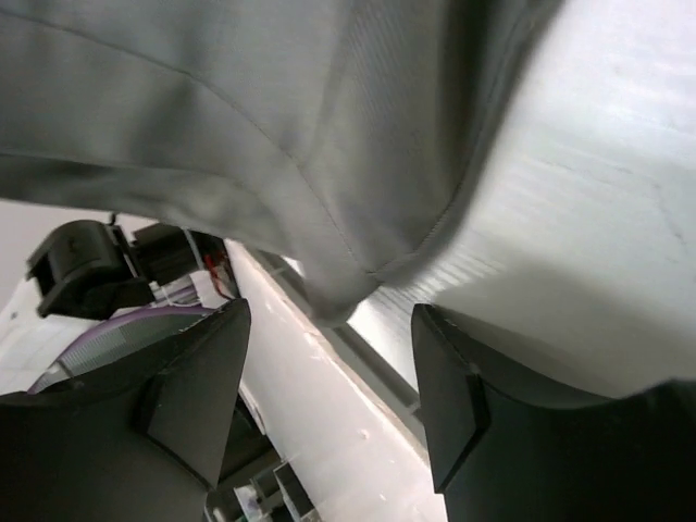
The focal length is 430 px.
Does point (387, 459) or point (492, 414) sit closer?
point (492, 414)

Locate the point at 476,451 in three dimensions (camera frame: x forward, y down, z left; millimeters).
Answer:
(81, 35, -25)

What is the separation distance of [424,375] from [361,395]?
121 mm

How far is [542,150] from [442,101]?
25 mm

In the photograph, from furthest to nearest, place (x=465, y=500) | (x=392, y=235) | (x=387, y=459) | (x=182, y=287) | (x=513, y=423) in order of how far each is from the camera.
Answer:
(x=182, y=287), (x=387, y=459), (x=392, y=235), (x=465, y=500), (x=513, y=423)

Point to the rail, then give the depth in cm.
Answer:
(374, 353), 22.0 cm

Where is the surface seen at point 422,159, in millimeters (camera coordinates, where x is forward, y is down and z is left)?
(111, -28, -19)

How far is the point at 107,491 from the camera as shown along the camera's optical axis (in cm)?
6.7

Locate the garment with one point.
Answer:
[272,140]

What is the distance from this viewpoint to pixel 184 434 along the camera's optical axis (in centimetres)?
9.3

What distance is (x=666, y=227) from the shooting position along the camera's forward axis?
7.3 centimetres

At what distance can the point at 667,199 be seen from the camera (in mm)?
71

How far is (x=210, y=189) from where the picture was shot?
17.0cm

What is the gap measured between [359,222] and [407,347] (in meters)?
0.07

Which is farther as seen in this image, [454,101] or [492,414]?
[454,101]

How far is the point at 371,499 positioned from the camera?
339 millimetres

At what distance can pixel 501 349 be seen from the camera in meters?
0.13

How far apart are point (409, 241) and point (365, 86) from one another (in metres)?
0.05

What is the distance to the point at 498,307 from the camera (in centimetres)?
11.9
